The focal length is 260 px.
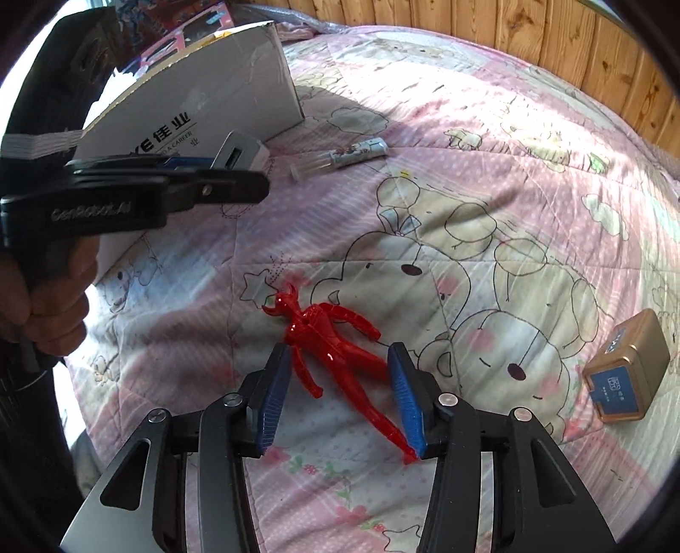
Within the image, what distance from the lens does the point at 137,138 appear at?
147 millimetres

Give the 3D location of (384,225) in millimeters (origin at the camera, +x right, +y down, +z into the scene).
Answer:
(31, -37, 167)

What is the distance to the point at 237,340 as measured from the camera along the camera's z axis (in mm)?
151

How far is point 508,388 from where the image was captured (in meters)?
0.113

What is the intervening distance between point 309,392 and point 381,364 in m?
0.041

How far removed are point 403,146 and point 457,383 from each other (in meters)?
0.188

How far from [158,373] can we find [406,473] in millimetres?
175

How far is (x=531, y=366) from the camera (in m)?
0.114

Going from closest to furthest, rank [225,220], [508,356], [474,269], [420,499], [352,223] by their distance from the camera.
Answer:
1. [420,499]
2. [508,356]
3. [474,269]
4. [352,223]
5. [225,220]

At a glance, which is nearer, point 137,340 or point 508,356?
point 508,356

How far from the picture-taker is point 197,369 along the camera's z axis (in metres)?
0.147

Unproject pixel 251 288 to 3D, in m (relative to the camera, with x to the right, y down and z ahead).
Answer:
(-0.056, 0.005, 0.165)

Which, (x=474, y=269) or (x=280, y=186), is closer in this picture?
(x=474, y=269)

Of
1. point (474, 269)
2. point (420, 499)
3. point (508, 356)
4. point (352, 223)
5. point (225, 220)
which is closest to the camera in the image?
point (420, 499)

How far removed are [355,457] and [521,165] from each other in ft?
0.838

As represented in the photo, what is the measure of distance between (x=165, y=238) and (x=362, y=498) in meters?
0.254

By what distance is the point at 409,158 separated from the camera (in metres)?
0.192

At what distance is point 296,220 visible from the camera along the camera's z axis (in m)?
0.183

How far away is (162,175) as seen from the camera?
0.075m

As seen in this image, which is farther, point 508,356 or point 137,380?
point 137,380

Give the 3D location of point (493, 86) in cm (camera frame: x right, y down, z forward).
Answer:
(21.7, -27.1, 23.8)

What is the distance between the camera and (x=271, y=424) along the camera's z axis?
7.8 centimetres

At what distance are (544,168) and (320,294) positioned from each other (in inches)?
9.12
